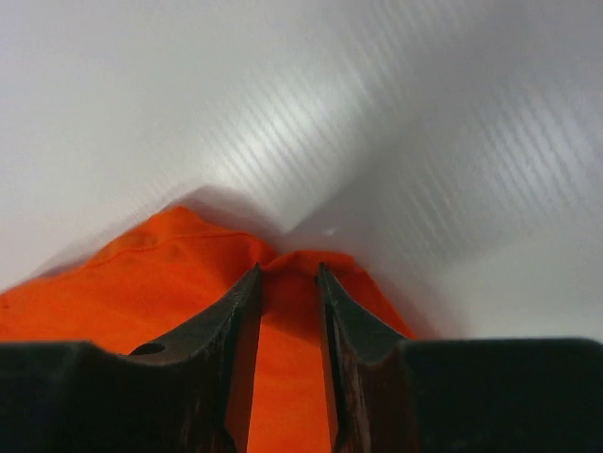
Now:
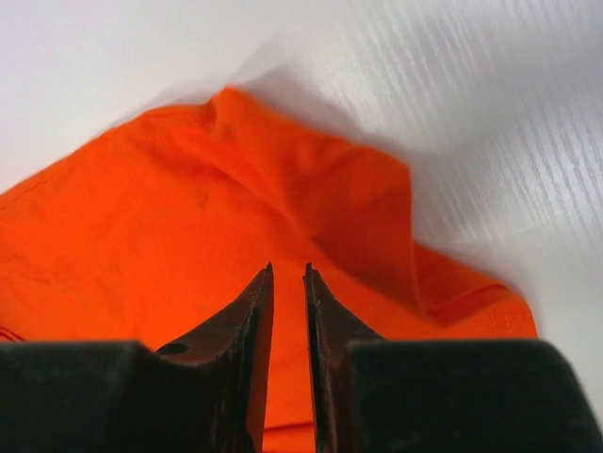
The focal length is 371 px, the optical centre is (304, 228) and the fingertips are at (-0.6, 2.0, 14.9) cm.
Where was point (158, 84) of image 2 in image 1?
[103, 217]
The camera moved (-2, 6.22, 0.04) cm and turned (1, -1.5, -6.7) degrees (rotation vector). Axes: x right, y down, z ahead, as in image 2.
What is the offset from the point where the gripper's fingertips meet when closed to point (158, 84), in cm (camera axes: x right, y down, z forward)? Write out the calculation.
Same point in image 1: (103, 217)
Lens distortion: small
Without the rotation = (103, 217) rotated by (-1, 1.5, 6.7) degrees = (118, 201)
Parallax in y = 201 - 84 = 117 px
Pixels from centre = 201 - 228 = -27 px
Depth = (focal length * move down - pixels from centre * move ahead) / parallax = (371 * 6.22 - (-27) * 0.04) / 117 = (2307.62 - (-1.08)) / 117 = 2308.7 / 117 = 19.7 cm
Right of the camera = (x - centre x) * depth / focal length = (158 - 304) * 19.7 / 371 = -7.8 cm
Down from the camera = (y - centre y) * depth / focal length = (84 - 228) * 19.7 / 371 = -7.6 cm
Offset = (right, down, depth) - fingertips = (-7.8, -7.6, 19.7) - (-0.6, 2.0, 14.9) = (-7.2, -9.6, 4.8) cm
Would closing now pinch that exact spot? no
